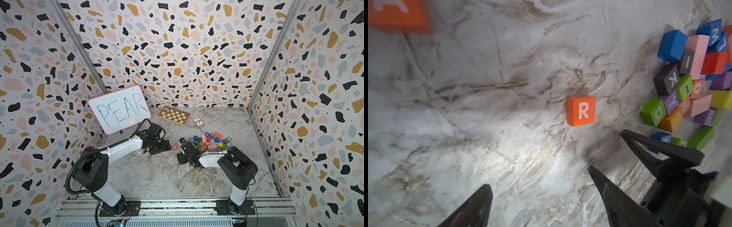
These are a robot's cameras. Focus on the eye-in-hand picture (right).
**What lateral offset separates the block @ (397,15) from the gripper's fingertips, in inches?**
left by 3.7 inches

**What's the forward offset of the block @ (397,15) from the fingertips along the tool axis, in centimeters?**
3.6 centimeters

